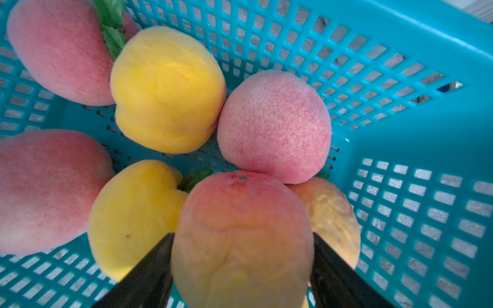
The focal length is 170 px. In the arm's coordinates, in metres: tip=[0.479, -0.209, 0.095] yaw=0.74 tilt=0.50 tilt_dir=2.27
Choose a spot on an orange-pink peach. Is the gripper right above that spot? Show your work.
Orange-pink peach: at (242, 239)
Where the gripper would land: (242, 243)
Error right in the picture: about -0.001 m
Error up in the picture: about 0.016 m
Picture right, in the arm's axes = (cos(yaw), sin(yaw)) = (cos(0.74), sin(0.74)) = (0.738, 0.674)
Picture up, in the arm's axes = (-sin(yaw), cos(yaw)) = (-0.674, 0.738)
Move = error right * picture right + error up * picture up = -0.001 * (0.738, 0.674) + 0.016 * (-0.674, 0.738) = (-0.012, 0.011) m
Target = tip + move = (0.479, -0.209) + (-0.012, 0.011) = (0.467, -0.198) m
Length of the move = sqrt((-0.012)^2 + 0.011^2) = 0.016 m
Lined up (within 0.02 m)? 0.016 < 0.02, so yes
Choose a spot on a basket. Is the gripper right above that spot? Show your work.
Basket: at (426, 133)
Where the gripper would land: (242, 243)
Error right in the picture: about 0.123 m
Error up in the picture: about 0.057 m
Picture right, in the arm's axes = (cos(yaw), sin(yaw)) = (cos(0.74), sin(0.74)) = (0.738, 0.674)
Picture up, in the arm's axes = (-sin(yaw), cos(yaw)) = (-0.674, 0.738)
Move = error right * picture right + error up * picture up = 0.123 * (0.738, 0.674) + 0.057 * (-0.674, 0.738) = (0.052, 0.125) m
Target = tip + move = (0.479, -0.209) + (0.052, 0.125) = (0.531, -0.084) m
Length of the move = sqrt(0.052^2 + 0.125^2) = 0.135 m
Lined up (within 0.02 m)? 0.135 >= 0.02, so no
